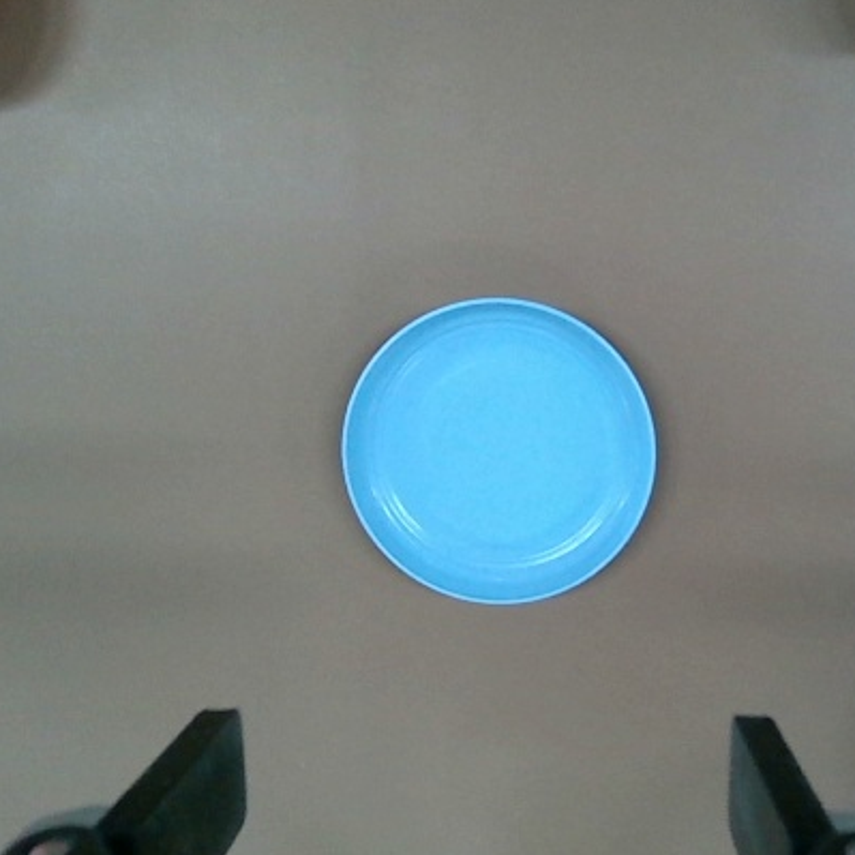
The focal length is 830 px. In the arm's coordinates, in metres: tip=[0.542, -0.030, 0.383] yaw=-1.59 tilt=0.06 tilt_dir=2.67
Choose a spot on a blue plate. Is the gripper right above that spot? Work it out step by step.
Blue plate: at (498, 429)
Spot straight below the gripper: (541, 428)
Error right in the image ~ -0.028 m
Error up in the image ~ -0.001 m
Image right, in the arm's axes = (cos(yaw), sin(yaw)) = (cos(-1.59), sin(-1.59)) = (-0.019, -1.000)
Image up, in the arm's axes = (-sin(yaw), cos(yaw)) = (1.000, -0.019)
Move = error right * image right + error up * image up = -0.028 * (-0.019, -1.000) + (-0.001) * (1.000, -0.019) = (0.000, 0.028) m
New position = tip + move = (0.542, -0.030) + (0.000, 0.028) = (0.542, -0.002) m
Distance to move = sqrt(0.000**2 + 0.028**2) = 0.028 m
Lined up (within 0.02 m)? 0.028 >= 0.02, so no
